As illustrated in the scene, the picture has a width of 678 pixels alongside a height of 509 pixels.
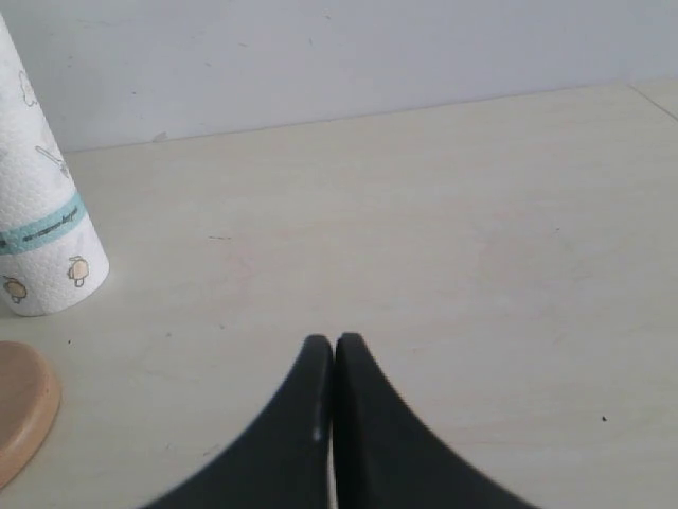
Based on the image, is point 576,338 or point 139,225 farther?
point 139,225

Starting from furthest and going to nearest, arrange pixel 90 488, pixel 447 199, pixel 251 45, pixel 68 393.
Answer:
pixel 251 45 → pixel 447 199 → pixel 68 393 → pixel 90 488

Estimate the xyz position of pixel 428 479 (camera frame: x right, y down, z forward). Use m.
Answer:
(0.011, 0.030, 0.065)

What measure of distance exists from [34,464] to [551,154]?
50.2cm

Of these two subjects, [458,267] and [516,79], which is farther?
[516,79]

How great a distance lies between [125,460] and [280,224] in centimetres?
24.0

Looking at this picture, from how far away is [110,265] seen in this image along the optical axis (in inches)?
18.19

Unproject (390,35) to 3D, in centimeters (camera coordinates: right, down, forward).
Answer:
(6.2, -23.1, 61.5)

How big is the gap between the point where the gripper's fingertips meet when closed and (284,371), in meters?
0.230

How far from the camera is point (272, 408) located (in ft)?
0.276

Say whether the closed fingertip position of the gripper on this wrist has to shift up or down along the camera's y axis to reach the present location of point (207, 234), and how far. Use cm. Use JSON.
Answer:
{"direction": "up", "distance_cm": 3.0}

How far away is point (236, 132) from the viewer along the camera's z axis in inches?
26.58

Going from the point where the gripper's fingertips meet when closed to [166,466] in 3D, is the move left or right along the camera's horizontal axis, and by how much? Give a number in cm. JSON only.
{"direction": "left", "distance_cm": 9.5}

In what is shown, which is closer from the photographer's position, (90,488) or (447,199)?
(90,488)

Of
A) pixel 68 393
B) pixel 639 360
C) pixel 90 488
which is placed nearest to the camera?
pixel 90 488

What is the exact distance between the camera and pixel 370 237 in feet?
1.480

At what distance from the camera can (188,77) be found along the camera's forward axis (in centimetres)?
63.2

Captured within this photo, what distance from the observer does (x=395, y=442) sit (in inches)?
2.95

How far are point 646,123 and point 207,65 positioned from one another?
0.496 meters

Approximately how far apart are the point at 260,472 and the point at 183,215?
1.561 feet

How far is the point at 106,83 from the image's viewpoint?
24.88 inches

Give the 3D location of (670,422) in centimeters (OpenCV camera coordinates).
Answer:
(17.7, 10.1, 28.1)

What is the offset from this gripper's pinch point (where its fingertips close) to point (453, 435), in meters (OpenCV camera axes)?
(0.065, 0.079, 0.169)

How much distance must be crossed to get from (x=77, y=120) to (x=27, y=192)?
322mm

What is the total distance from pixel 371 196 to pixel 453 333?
0.631 feet

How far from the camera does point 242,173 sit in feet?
1.896

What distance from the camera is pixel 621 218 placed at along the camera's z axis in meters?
0.431
